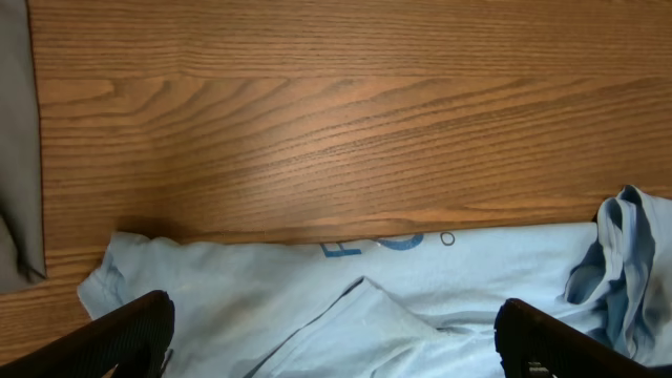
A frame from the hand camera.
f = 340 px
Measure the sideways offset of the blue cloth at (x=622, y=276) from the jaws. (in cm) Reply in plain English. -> To be in line with the blue cloth at (x=622, y=276), the fingertips should slide 29.9 cm right.
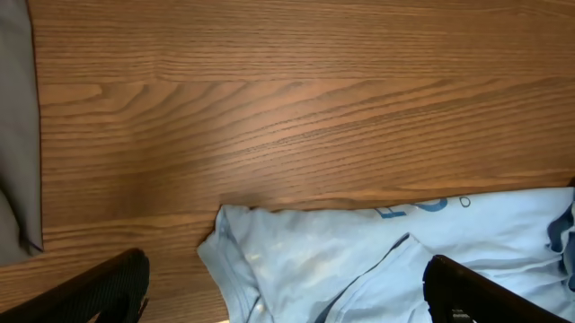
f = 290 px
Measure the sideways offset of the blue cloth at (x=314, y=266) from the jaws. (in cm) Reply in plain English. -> To be in line with the blue cloth at (x=314, y=266), the fingertips should slide 2.6 cm right.
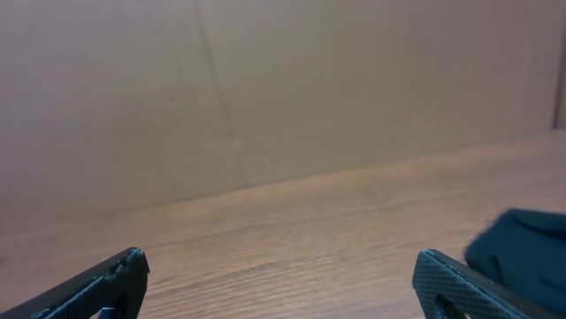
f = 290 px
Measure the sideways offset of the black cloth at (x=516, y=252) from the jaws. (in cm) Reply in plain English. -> To be in line with the black cloth, the fingertips should slide 27.0 cm right.
